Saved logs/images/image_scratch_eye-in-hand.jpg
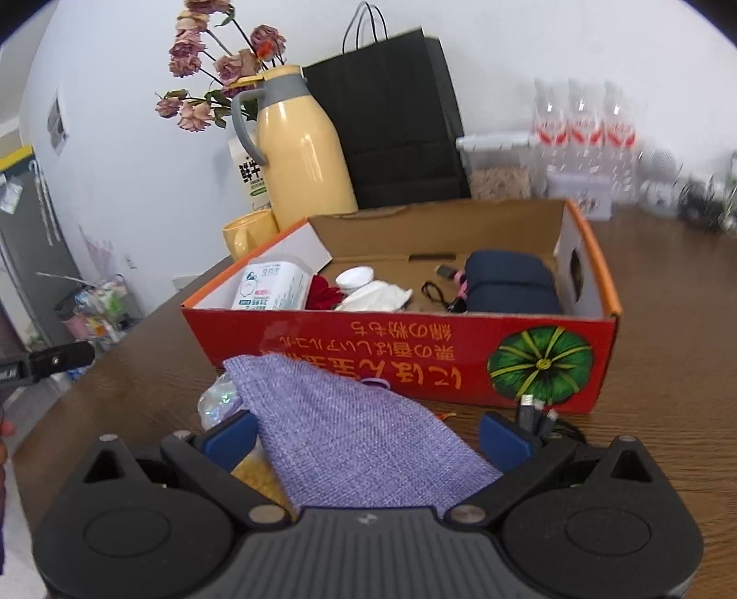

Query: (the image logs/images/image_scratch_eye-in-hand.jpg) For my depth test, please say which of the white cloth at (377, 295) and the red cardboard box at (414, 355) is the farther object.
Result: That's the white cloth.
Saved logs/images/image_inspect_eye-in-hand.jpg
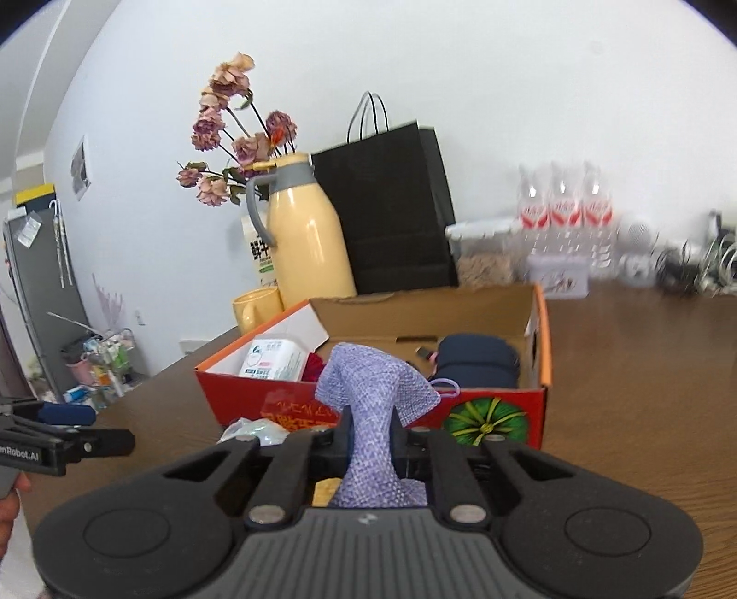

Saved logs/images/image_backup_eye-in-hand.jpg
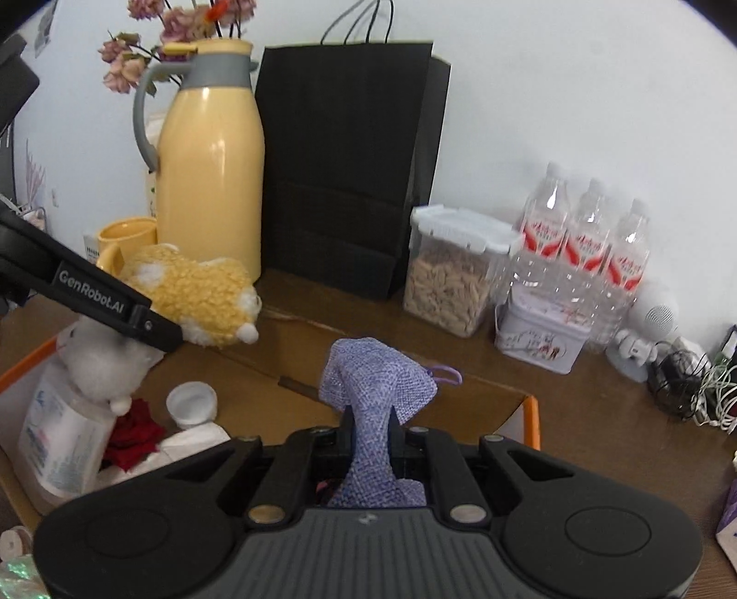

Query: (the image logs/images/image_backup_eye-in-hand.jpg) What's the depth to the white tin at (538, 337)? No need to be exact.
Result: It's 35 cm away.
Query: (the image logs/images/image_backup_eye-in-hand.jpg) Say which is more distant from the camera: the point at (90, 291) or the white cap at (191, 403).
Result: The white cap at (191, 403) is further.
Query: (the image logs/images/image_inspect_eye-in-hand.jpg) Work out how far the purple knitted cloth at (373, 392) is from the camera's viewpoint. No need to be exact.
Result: 12 cm or so.
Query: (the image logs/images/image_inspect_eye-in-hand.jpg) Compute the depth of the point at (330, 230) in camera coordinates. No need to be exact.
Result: 57 cm.
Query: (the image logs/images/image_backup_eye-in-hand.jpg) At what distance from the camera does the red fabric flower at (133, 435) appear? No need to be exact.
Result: I'd say 18 cm.
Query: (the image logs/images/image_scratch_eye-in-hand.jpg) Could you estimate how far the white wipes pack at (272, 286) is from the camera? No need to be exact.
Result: 27 cm or so.
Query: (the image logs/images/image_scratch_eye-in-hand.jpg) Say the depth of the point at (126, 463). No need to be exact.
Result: About 6 cm.
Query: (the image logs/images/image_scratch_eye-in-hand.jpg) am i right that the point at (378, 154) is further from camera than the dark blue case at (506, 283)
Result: Yes.
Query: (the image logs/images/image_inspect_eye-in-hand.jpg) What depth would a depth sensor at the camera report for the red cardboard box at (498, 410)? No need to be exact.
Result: Maybe 20 cm.
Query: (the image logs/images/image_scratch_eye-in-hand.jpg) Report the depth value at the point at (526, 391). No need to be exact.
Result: About 18 cm from the camera.
